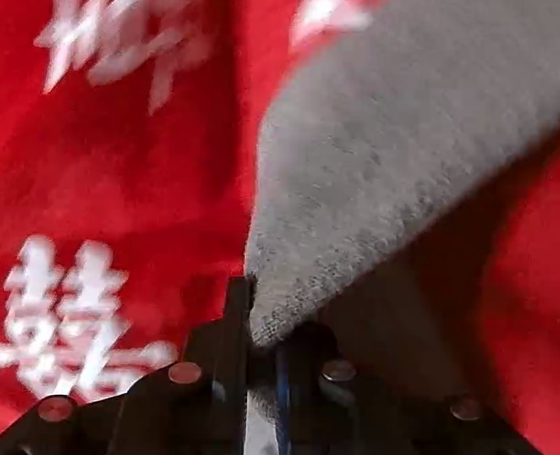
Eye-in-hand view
I'd like the distance from the camera to the spot at pixel (156, 106). Answer in mm.
324 mm

Looking at this photo, is the spot at pixel (240, 138) farther from the camera than the spot at pixel (353, 380)?
yep

Estimate how far from the lens the spot at pixel (205, 104) is. Answer in mm.
340 mm

What is the true 3D distance from the spot at pixel (250, 129) to the spot at pixel (353, 380) (mm)?
292 mm

Guess how far the spot at pixel (109, 322) is from the lens. Answer in mm.
394 mm

i need the depth for the spot at pixel (250, 129)
Answer in mm.
346 mm

What's the range from the camera to the spot at pixel (11, 62) (mm)?
275 mm

